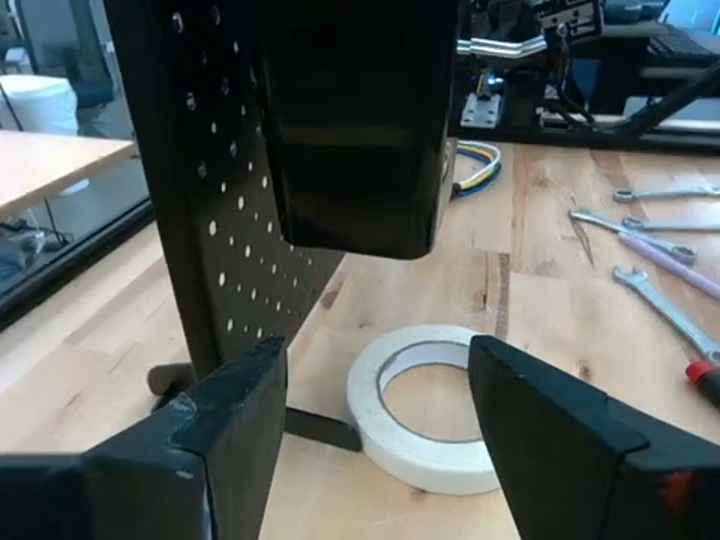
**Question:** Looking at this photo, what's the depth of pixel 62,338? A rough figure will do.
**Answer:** approx. 35 centimetres

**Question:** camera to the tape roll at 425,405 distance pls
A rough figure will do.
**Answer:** approx. 29 centimetres

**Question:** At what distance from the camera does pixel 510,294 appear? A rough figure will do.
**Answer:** approx. 39 centimetres

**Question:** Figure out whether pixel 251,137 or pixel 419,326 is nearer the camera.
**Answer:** pixel 251,137

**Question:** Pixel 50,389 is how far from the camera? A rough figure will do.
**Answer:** approx. 31 centimetres

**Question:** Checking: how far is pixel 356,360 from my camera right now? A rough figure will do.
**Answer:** approx. 30 centimetres

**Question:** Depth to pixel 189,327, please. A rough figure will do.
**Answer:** approx. 22 centimetres

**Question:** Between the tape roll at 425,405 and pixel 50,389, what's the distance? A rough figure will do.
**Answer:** approx. 24 centimetres

